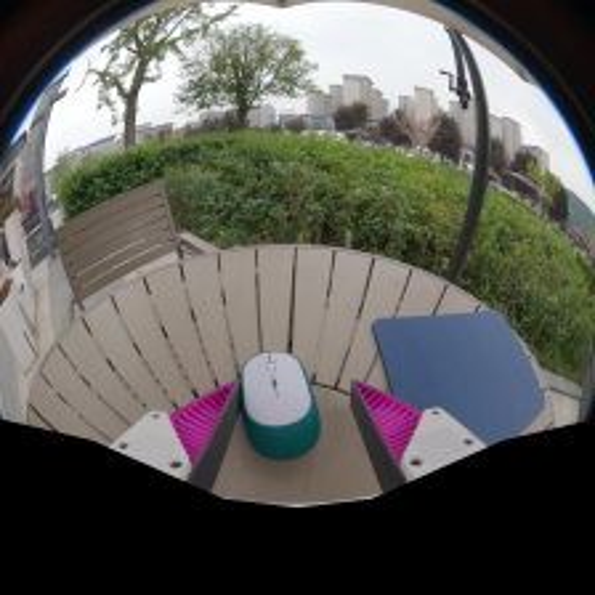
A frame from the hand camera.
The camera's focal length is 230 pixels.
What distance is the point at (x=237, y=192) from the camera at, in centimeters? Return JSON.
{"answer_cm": 191.1}
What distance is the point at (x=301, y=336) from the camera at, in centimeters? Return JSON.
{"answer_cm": 25.3}
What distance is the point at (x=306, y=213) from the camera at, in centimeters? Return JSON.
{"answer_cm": 158.1}
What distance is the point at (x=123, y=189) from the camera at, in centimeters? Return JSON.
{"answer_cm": 204.4}
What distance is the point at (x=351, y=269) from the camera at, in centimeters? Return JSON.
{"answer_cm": 36.1}
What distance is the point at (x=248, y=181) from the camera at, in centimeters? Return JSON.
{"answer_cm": 190.8}
